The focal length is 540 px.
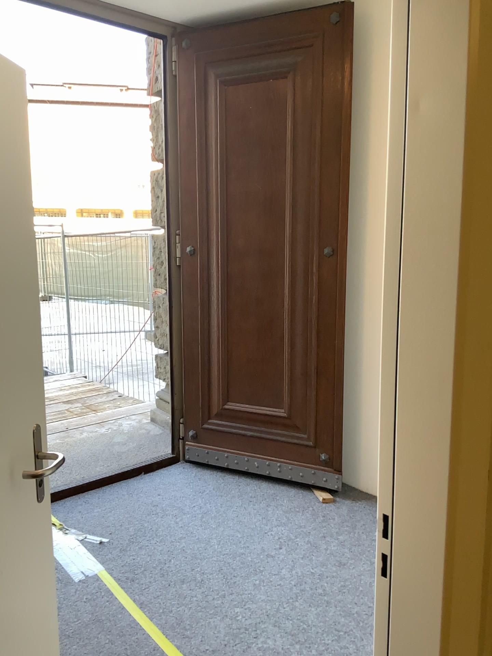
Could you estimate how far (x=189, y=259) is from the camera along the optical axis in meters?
3.64

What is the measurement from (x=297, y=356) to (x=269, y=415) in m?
0.46

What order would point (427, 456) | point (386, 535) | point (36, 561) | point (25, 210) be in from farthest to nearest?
1. point (36, 561)
2. point (25, 210)
3. point (386, 535)
4. point (427, 456)

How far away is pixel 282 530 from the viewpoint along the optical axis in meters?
2.97

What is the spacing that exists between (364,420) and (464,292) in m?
2.61

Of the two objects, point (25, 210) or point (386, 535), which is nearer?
point (386, 535)

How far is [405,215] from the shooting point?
93 cm

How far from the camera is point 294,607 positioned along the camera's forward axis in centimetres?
234

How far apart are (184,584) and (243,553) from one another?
1.22 feet

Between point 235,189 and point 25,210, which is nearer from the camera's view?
point 25,210

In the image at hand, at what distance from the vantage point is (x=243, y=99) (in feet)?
10.9

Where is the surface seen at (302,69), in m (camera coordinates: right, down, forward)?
(0.33, -1.44, 3.12)

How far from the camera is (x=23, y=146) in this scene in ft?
4.21

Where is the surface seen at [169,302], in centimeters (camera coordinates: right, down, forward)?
(-53, -13, 378)

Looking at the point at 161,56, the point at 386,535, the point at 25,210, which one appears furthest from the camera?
the point at 161,56

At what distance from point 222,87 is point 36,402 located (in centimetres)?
261

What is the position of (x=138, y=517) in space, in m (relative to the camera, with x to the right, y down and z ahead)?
(-0.61, 1.12, 3.11)

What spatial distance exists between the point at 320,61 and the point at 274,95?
0.32m

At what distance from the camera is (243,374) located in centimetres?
356

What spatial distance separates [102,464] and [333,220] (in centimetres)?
226

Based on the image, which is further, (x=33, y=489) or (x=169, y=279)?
(x=169, y=279)

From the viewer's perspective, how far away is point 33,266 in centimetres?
135

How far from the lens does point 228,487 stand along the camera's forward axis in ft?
11.5
